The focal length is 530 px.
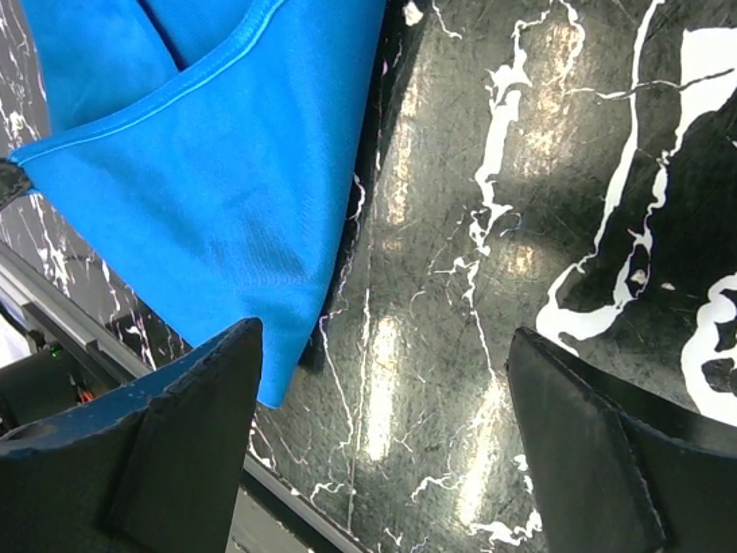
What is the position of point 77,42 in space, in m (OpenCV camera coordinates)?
(-0.151, -0.121, 0.273)

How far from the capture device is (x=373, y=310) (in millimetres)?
208

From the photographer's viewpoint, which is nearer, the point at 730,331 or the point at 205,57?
the point at 730,331

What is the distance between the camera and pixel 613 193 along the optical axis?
0.431 ft

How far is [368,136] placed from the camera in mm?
178

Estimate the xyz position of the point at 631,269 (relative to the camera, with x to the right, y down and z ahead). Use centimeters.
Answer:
(6.9, -0.2, 13.5)

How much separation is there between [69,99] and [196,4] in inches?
5.07

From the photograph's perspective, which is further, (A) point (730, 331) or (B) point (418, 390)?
(B) point (418, 390)

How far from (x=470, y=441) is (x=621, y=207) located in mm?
108

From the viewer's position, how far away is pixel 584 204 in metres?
0.137

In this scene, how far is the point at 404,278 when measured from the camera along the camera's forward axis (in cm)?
19.0

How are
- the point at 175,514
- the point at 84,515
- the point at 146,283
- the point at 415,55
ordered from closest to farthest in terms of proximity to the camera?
the point at 84,515 < the point at 175,514 < the point at 415,55 < the point at 146,283

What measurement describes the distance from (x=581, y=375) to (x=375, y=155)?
106mm

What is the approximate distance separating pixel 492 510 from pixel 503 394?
0.056 m

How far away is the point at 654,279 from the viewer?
13.2cm

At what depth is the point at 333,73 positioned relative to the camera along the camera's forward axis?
0.516ft

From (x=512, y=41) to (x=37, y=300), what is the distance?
21.44 inches

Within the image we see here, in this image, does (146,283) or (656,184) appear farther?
(146,283)

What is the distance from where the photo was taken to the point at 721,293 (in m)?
0.123

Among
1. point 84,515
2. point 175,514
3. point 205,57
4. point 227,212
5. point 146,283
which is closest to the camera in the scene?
point 84,515

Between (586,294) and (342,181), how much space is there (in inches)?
3.37

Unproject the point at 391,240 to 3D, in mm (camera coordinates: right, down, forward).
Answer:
(8, -13, 189)

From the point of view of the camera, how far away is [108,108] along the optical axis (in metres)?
0.270
